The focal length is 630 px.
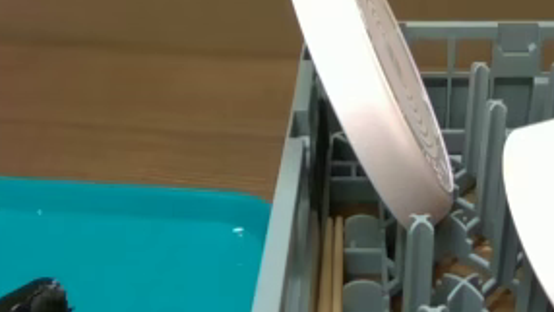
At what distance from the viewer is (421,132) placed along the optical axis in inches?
11.57

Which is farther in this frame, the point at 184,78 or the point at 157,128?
the point at 184,78

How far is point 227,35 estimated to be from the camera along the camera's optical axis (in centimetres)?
65.7

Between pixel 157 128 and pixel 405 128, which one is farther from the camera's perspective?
pixel 157 128

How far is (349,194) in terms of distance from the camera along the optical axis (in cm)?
40.6

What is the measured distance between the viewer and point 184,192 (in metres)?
0.431

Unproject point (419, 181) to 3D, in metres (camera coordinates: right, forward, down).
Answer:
(0.063, 0.272, 0.011)

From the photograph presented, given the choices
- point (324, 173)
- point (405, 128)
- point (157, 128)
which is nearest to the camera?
point (405, 128)

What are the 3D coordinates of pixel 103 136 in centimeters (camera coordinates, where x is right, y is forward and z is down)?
(-13.7, 53.2, -1.7)

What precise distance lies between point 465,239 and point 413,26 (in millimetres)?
156

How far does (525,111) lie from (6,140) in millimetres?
410

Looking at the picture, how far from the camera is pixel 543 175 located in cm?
24.6

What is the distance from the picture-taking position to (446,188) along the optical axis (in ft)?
0.955

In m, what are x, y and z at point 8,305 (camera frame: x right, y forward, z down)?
(-0.034, 0.090, 0.019)

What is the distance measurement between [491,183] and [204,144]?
23.4 cm

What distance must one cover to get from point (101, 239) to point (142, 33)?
0.326m

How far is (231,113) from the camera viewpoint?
554 mm

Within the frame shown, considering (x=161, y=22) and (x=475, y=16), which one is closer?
(x=475, y=16)

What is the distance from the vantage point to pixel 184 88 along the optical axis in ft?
1.976

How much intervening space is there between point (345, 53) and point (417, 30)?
193mm

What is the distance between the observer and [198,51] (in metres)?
0.675

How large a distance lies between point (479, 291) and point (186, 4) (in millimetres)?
452

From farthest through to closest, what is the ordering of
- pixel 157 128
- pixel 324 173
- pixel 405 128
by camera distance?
pixel 157 128 → pixel 324 173 → pixel 405 128
